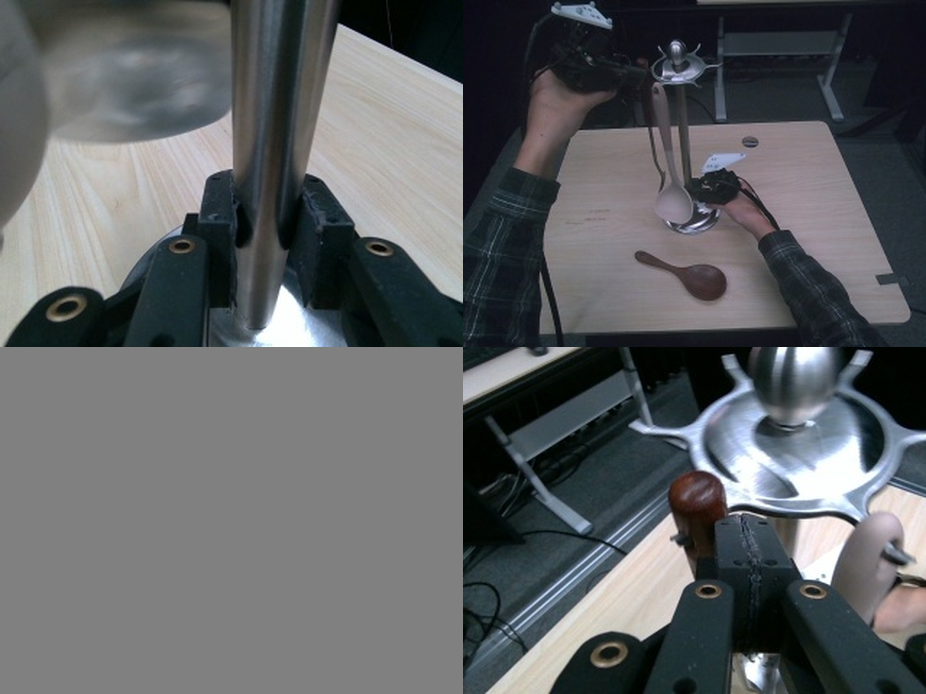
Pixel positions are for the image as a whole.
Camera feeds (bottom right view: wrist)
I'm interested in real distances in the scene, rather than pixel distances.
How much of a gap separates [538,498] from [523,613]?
679mm

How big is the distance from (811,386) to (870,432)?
0.140 ft

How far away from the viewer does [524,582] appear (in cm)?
147.4

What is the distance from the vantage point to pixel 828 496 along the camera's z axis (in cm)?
11.4

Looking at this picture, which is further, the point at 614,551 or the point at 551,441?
the point at 551,441

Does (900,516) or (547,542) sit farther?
(547,542)

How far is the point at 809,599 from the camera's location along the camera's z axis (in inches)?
2.61

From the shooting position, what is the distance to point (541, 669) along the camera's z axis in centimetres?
48.7

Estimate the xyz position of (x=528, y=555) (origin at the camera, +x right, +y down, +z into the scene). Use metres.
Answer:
(-0.799, 0.172, 1.564)

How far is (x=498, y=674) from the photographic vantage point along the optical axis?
1229 mm

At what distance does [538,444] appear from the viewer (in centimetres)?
162.7

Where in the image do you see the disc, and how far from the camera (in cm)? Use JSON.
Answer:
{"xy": [796, 455], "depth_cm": 12.6}

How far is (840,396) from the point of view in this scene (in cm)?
13.8

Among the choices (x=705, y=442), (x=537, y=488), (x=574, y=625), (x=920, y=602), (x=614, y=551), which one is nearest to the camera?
(x=705, y=442)

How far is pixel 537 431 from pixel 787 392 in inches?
68.44

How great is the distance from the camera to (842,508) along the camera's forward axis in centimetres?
11.0

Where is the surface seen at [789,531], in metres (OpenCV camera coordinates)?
(0.052, 0.006, 0.168)

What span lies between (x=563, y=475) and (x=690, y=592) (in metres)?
2.009
